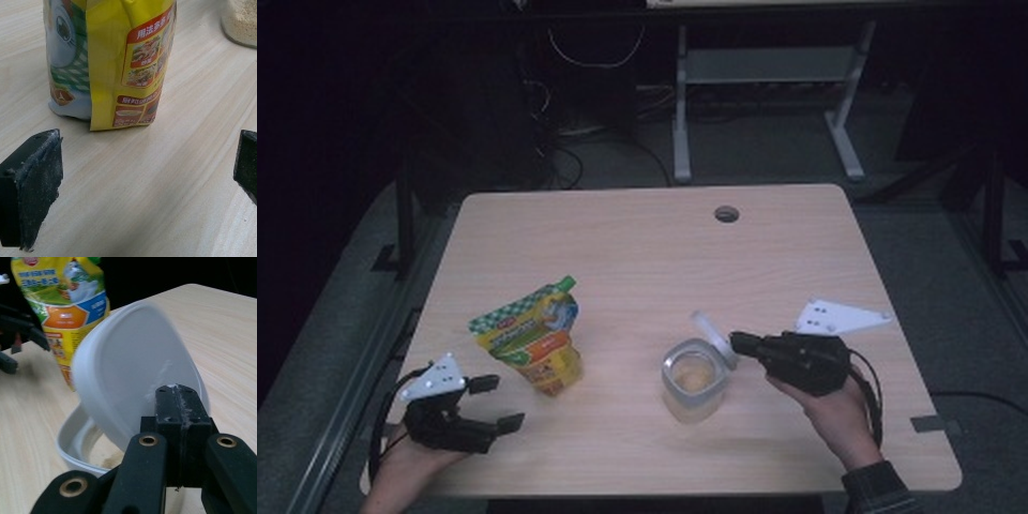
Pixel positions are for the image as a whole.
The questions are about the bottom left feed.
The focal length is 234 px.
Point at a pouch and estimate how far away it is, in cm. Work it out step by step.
Pixel: (65, 299)
Edges: (40, 324), (105, 291)
Apparent size = sqrt((105 - 40)^2 + (324 - 291)^2) = 73 px
True size: about 9.1 cm
Distance = focal length * true size / apparent size = 234 * 9.1 / 73 = 29.2 cm
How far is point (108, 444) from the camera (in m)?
0.270
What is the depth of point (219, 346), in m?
0.403
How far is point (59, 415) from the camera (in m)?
0.318
